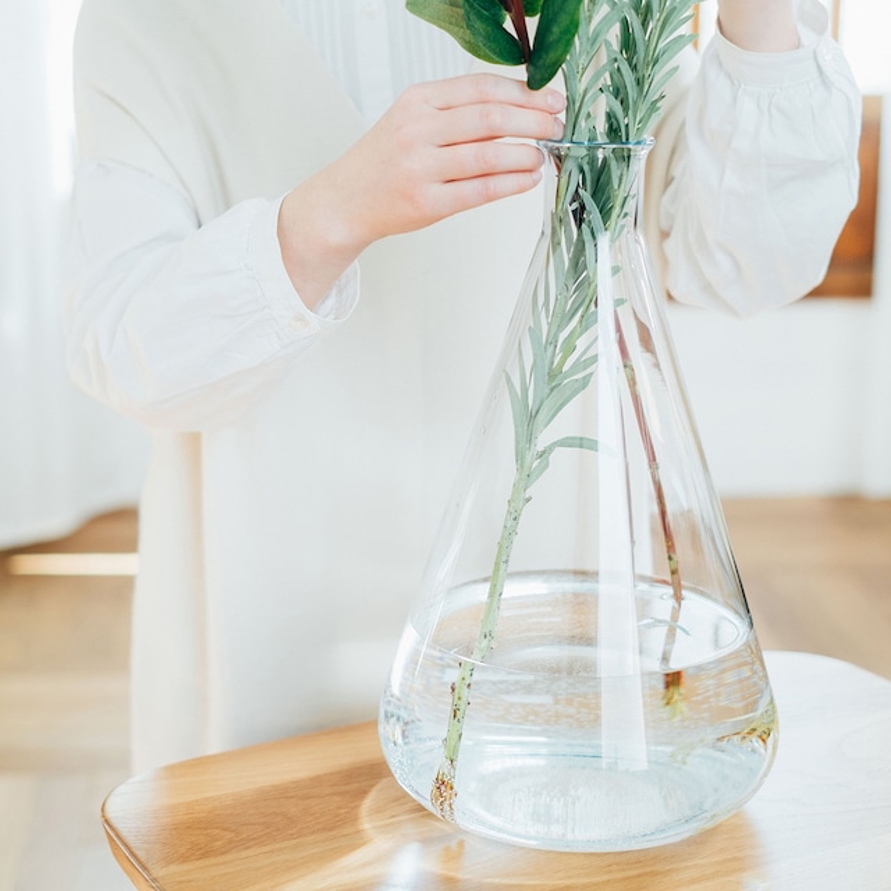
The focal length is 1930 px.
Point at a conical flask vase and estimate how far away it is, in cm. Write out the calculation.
Pixel: (581, 571)
Endpoints: (575, 849), (592, 148)
Apparent span = √((592 − 575)² + (849 − 148)²) = 701 px
Actual span ≈ 34.5 cm
Depth = focal length × actual span / apparent span = 1930 × 34.5 / 701 = 95.0 cm
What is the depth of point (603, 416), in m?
0.94
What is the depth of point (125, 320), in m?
1.17
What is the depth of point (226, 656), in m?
1.38
